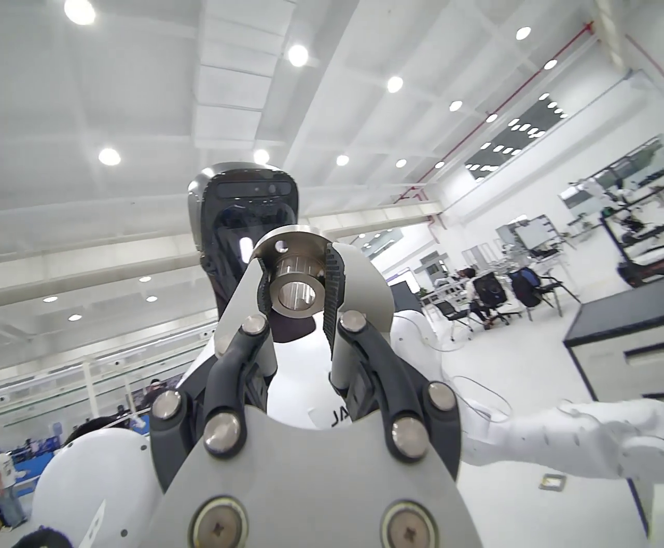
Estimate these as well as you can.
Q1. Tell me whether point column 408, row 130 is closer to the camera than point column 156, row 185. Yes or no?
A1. no

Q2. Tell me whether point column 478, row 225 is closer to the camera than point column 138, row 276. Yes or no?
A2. no

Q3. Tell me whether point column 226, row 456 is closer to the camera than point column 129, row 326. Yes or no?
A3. yes

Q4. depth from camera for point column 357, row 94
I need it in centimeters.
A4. approx. 354 centimetres

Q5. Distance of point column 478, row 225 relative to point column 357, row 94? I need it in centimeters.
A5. approx. 404 centimetres

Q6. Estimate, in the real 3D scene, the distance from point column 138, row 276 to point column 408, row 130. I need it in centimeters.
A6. approx. 543 centimetres

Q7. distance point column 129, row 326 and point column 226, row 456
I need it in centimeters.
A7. approx. 624 centimetres

